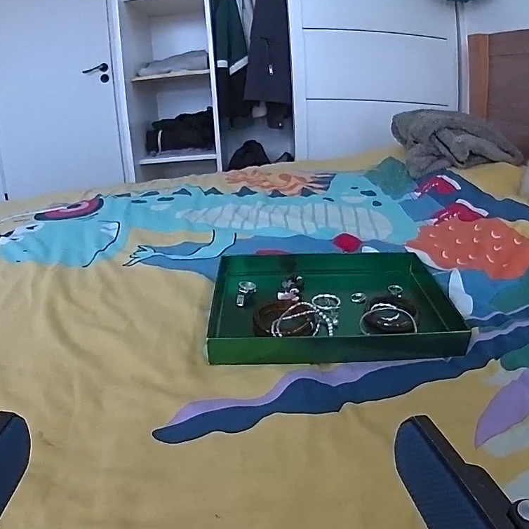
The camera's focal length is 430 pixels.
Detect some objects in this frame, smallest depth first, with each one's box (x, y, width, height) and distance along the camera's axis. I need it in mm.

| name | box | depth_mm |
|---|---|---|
| green tray | [206, 253, 265, 111] | 589 |
| gray folded cloth | [391, 109, 132, 69] | 926 |
| gray folded cloth | [137, 50, 72, 26] | 1731 |

